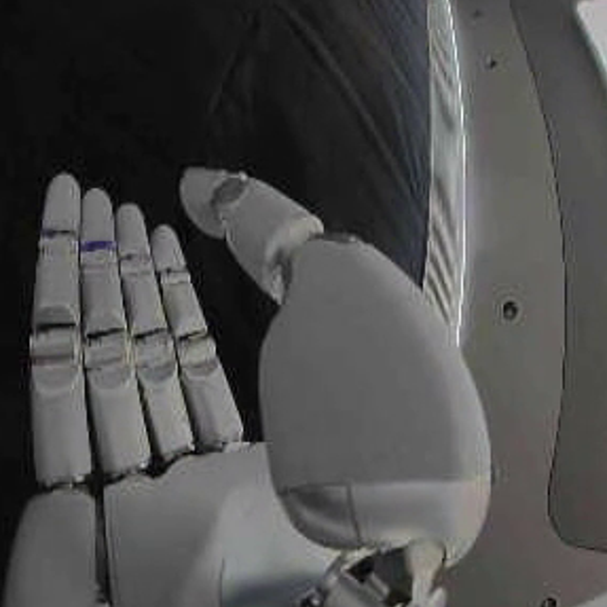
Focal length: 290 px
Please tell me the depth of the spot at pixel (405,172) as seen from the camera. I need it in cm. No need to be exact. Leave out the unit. 150
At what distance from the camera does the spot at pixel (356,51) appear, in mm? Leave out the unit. 1129
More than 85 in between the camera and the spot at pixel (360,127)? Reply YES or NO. NO
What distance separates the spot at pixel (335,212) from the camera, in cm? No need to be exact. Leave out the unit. 102
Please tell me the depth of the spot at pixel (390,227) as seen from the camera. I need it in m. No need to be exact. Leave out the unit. 1.36
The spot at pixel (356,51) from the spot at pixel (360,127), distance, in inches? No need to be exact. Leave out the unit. 13
